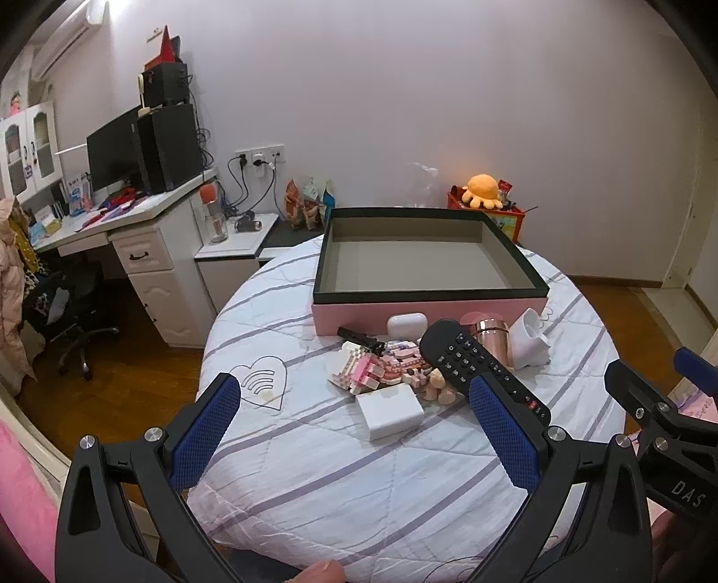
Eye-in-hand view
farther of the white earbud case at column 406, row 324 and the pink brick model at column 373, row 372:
The white earbud case
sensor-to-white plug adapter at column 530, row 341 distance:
0.232 m
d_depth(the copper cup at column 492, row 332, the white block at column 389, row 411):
0.037 m
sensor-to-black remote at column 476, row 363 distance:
0.219 m
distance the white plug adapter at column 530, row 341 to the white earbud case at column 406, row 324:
0.131 m
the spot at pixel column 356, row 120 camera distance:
1.041 m
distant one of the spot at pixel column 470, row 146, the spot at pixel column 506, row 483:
The spot at pixel column 470, row 146
